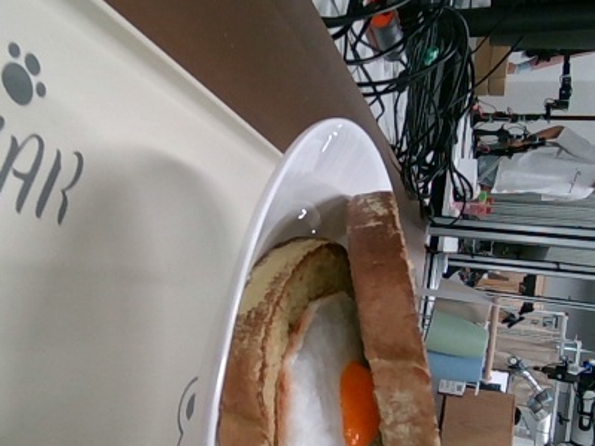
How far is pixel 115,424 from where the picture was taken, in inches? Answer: 9.8
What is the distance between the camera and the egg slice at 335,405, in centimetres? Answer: 20.0
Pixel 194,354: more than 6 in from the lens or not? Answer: Yes
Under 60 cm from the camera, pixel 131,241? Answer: Yes
